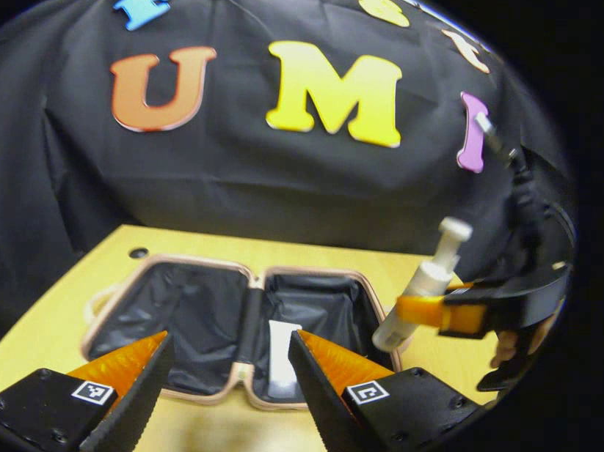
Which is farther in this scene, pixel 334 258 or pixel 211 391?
pixel 334 258

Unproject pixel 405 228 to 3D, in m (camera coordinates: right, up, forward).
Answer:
(0.317, -0.003, 0.657)

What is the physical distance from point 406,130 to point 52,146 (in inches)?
38.77

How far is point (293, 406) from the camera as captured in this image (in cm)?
21.2

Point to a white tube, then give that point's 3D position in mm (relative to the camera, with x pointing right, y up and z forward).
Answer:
(280, 352), at (-19, -209, 293)

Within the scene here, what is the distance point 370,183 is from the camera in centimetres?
56.9

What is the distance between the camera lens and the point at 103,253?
41.4 centimetres

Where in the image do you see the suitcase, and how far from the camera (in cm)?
(179,316), 28.8 cm

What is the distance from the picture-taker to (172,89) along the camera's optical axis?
1.296 feet

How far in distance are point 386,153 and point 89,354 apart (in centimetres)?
72.8

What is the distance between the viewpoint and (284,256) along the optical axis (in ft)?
1.863

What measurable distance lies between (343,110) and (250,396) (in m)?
0.619

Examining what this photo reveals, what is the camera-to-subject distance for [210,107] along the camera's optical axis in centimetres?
43.9

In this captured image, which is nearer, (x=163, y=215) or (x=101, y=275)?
(x=101, y=275)

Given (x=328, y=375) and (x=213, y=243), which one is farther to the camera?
(x=213, y=243)

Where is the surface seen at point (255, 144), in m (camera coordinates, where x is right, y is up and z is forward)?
(-0.097, 0.212, 0.493)

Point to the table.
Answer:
[430,352]

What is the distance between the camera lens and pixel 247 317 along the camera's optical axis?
0.999ft

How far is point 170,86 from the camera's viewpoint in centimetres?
39.1

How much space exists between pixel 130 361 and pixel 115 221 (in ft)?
2.251
